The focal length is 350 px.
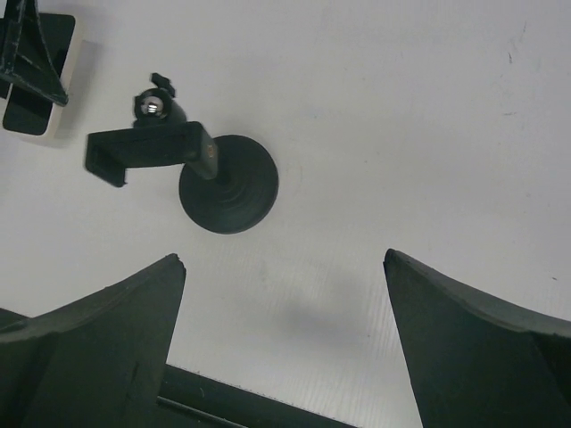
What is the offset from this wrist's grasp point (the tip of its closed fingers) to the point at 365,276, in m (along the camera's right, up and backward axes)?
(0.081, -0.041, -0.202)

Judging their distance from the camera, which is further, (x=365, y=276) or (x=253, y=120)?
(x=253, y=120)

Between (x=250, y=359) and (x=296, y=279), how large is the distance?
0.093 m

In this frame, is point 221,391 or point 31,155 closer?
point 221,391

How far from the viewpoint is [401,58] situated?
1.308 ft

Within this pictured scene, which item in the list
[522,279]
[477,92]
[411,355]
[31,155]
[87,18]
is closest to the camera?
[411,355]

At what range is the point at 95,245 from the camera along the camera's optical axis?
1.300 feet

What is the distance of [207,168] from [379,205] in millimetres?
212

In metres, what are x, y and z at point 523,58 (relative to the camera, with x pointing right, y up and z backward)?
(0.262, 0.177, -0.381)

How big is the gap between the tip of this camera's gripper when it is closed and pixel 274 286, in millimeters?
218

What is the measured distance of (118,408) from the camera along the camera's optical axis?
0.301 feet

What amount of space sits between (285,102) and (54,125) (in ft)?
0.875

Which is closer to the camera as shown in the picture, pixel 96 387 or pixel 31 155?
pixel 96 387

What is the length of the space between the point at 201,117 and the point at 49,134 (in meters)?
0.172

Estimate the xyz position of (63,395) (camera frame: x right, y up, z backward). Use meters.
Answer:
(-0.045, -0.036, -0.070)

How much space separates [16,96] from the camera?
39.8 centimetres

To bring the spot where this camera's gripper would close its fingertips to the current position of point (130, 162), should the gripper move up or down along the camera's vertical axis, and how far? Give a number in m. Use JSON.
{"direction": "up", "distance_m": 0.054}

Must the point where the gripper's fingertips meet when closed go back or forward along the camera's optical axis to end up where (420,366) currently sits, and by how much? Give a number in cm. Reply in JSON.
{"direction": "back", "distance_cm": 3.7}

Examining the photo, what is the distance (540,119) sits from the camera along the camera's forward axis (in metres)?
0.364

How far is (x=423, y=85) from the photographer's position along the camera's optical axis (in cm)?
38.8

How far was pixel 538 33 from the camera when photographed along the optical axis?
385 millimetres

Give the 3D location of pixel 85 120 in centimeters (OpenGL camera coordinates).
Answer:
(-25.3, 12.3, -43.4)

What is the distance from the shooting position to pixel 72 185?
1.367 feet

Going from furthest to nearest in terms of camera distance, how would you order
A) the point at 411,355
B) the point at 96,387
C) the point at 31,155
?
1. the point at 31,155
2. the point at 411,355
3. the point at 96,387

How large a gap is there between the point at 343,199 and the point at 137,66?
12.33 inches

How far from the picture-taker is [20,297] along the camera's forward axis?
394 mm

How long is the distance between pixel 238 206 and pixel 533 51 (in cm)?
36.7
